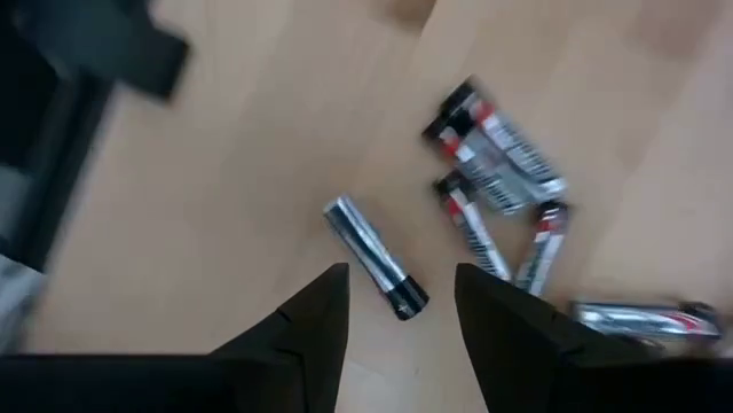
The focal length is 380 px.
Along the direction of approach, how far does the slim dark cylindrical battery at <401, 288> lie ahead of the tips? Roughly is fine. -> Looks like 0.02 meters.
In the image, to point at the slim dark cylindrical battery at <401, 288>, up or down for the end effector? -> Move down in the image.
